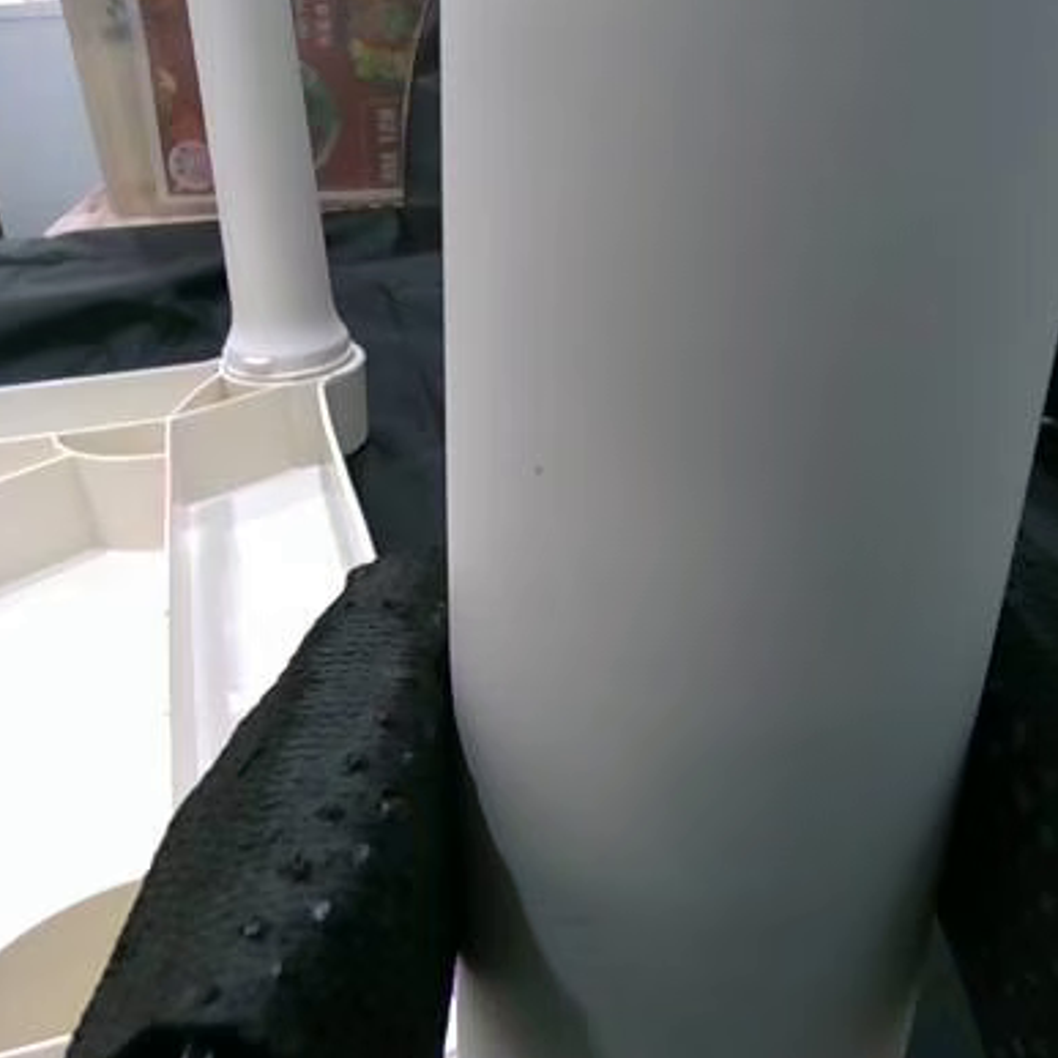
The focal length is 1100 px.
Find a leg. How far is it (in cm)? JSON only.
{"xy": [753, 370], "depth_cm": 5.8}
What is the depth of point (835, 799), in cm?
6.6
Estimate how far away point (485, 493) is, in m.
0.066
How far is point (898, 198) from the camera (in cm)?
5.6
